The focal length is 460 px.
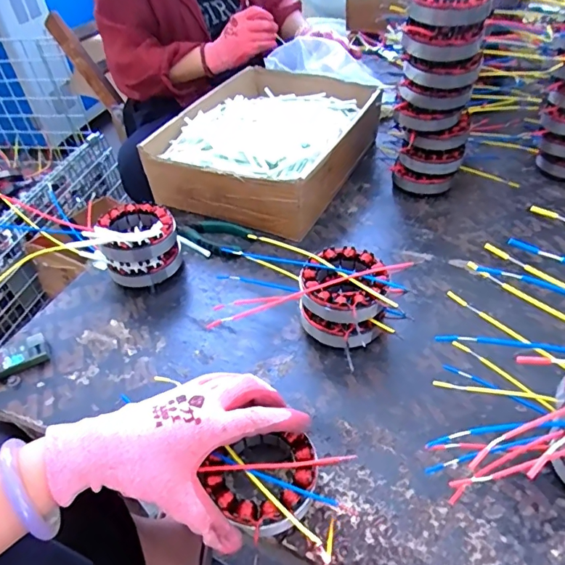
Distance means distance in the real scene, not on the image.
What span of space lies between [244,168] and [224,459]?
1.157 ft

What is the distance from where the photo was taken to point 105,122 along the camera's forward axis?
6.493ft

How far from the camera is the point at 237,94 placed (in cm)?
74.0

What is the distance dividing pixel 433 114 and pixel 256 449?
0.444m

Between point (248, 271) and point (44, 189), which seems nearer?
point (248, 271)

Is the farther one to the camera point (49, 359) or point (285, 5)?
point (285, 5)

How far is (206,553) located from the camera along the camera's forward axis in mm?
651

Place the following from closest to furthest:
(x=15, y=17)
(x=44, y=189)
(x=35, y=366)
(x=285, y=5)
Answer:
(x=35, y=366), (x=285, y=5), (x=44, y=189), (x=15, y=17)

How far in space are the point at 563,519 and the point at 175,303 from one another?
40.5 centimetres

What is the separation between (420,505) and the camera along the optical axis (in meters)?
0.350

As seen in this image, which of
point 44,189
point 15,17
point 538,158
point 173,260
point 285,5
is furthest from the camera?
point 15,17

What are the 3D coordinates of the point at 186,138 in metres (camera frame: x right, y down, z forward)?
(-0.135, -0.202, 0.646)

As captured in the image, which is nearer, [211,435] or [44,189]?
[211,435]

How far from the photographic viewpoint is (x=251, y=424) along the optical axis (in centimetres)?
33.6

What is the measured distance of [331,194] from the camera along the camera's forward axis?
2.098ft

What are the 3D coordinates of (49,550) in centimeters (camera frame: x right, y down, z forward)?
(-16.8, 19.4, 33.3)

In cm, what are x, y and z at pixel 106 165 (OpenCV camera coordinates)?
(-49.7, -32.9, 130.1)

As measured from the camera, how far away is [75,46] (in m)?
1.091

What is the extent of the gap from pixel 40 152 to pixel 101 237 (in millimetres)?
1124

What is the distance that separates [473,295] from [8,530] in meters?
0.462

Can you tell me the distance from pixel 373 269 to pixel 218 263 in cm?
21.0

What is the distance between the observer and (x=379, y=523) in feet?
1.121

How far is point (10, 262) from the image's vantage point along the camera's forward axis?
105.6 centimetres
